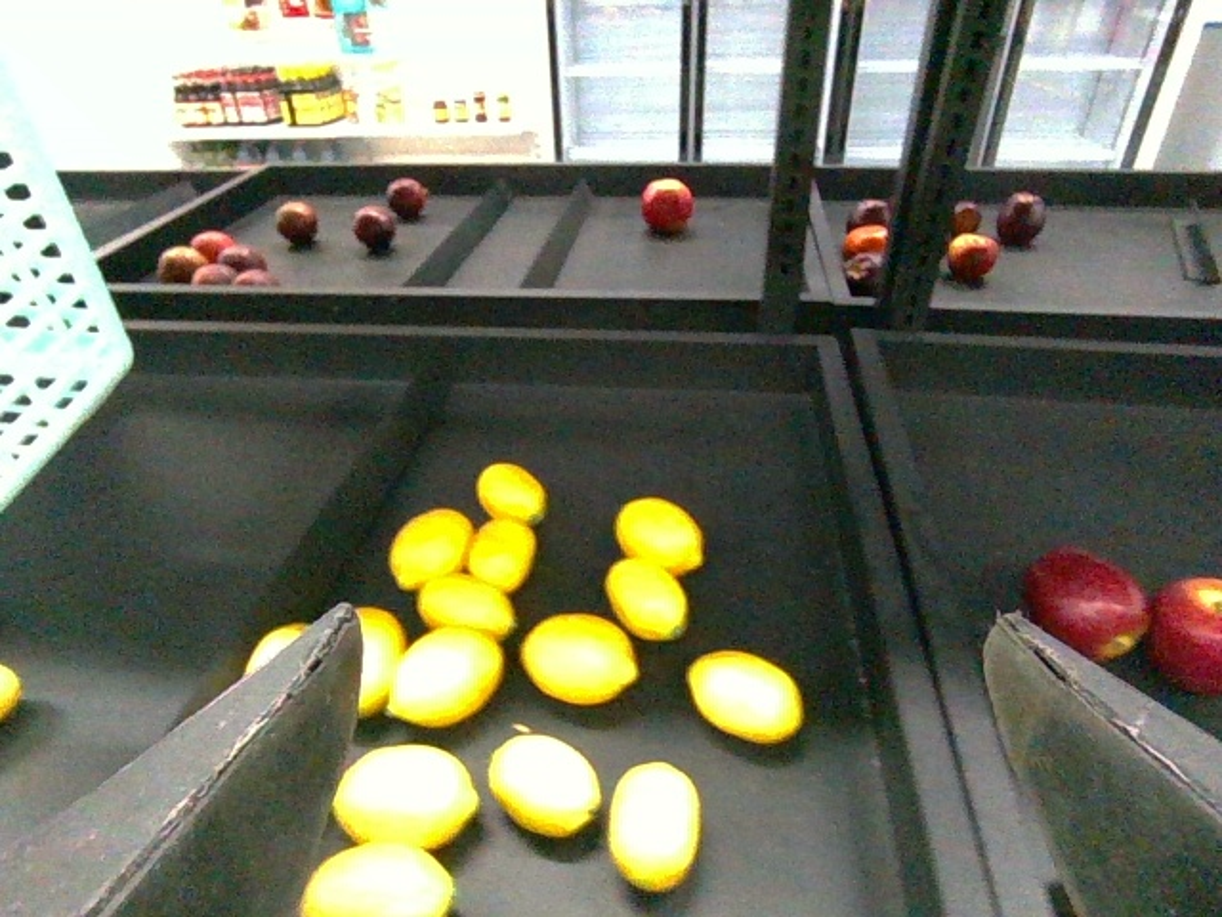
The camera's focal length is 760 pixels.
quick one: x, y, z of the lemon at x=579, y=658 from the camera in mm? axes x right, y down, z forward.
(-24, 142, 566)
